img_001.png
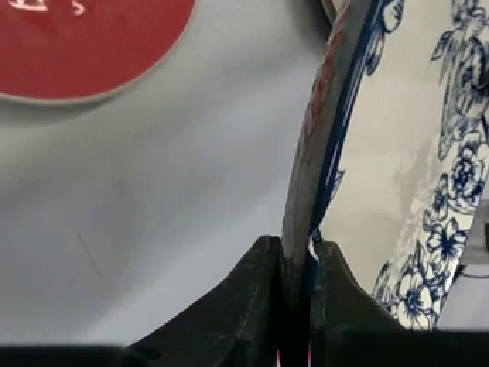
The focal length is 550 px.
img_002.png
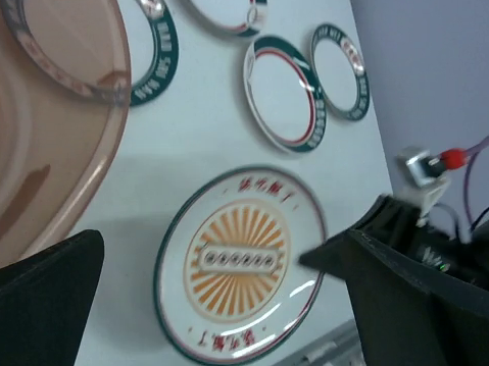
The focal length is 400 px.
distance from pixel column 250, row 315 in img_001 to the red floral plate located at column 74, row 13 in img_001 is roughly 268 millimeters
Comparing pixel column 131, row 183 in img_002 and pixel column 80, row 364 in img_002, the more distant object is pixel column 131, row 183 in img_002.
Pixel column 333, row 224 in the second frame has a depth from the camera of 683 millimeters.
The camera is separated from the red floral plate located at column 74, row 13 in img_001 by 316 millimeters.
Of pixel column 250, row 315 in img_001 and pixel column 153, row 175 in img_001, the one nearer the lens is pixel column 250, row 315 in img_001.
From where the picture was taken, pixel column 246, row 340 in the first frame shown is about 82 millimeters away.
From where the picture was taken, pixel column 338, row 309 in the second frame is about 645 millimeters away.
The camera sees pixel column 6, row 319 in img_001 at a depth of 296 millimeters.
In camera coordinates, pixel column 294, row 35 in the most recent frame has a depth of 720 millimeters.
